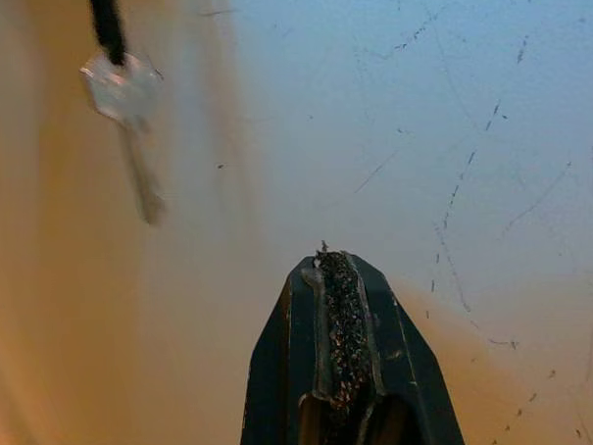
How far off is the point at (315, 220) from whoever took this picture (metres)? Approx. 0.133 metres
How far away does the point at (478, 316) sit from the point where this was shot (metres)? Approx. 0.112 metres
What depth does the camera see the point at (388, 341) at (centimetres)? Approx. 7.4 centimetres
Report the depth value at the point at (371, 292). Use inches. Approx. 3.2 inches
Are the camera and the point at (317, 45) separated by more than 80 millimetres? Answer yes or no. Yes
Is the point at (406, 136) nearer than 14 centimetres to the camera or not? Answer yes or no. Yes
